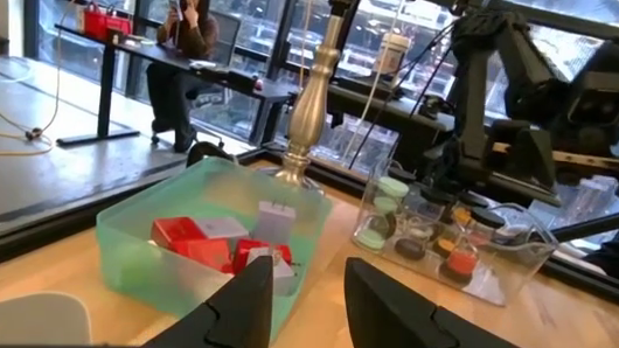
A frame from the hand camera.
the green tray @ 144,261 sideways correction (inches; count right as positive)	-4.6
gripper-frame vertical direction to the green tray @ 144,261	down
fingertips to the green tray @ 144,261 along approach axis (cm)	18.4
